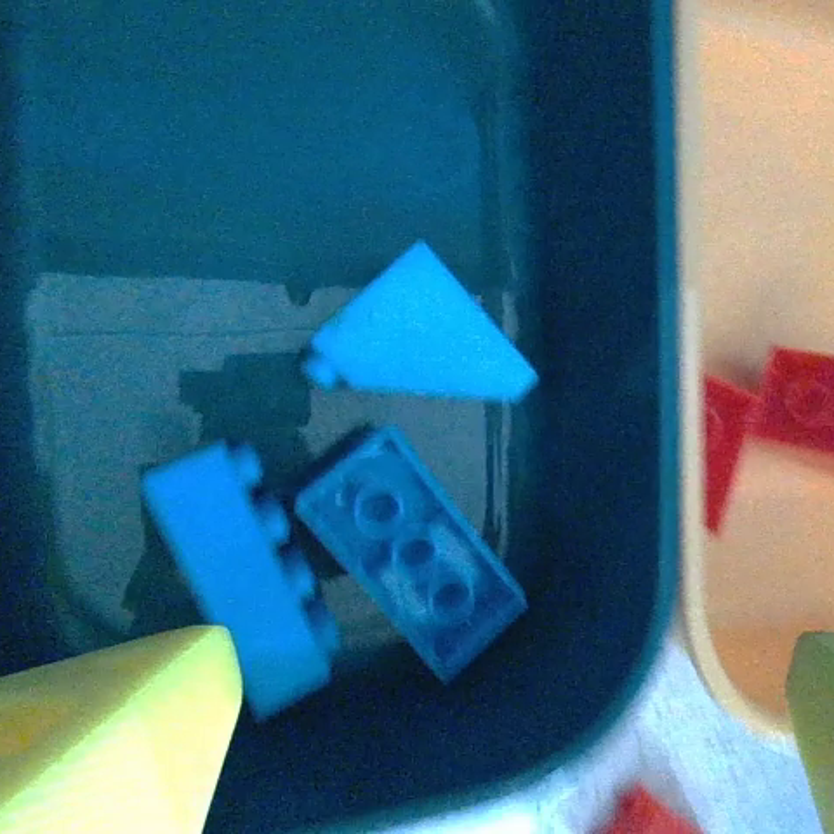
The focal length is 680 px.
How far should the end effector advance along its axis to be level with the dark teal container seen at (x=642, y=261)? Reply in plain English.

3.9 in or so.

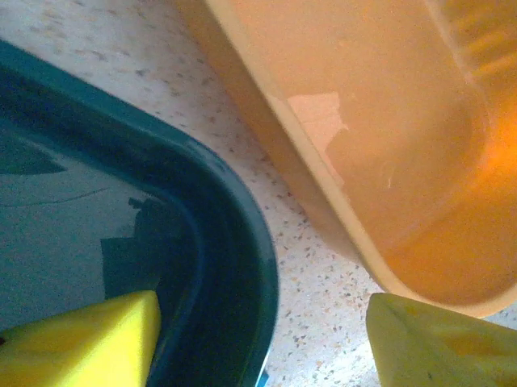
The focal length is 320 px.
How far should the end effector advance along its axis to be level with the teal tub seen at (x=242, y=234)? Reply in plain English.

0.6 in or so.

